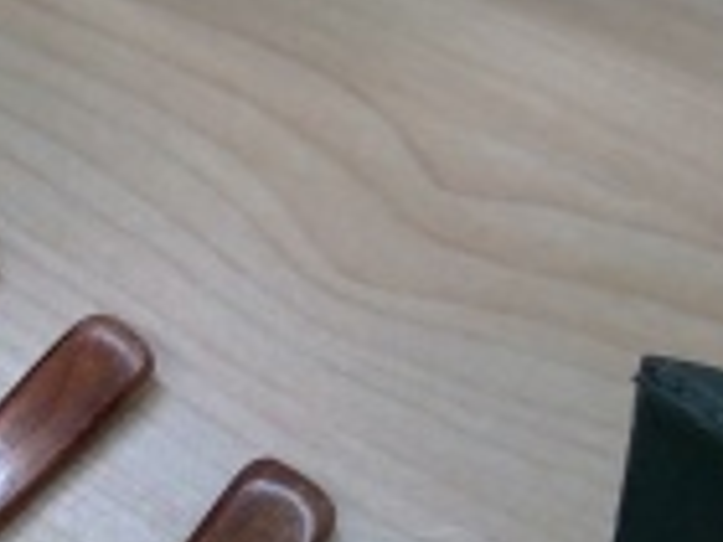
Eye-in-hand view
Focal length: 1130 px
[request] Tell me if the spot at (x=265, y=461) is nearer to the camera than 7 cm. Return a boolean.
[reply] false
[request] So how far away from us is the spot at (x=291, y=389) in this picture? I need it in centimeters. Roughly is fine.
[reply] 18
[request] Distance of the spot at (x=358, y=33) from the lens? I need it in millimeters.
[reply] 224
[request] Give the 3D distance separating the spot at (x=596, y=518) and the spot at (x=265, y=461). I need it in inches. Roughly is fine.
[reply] 2
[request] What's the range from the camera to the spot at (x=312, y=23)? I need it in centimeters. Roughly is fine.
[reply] 23
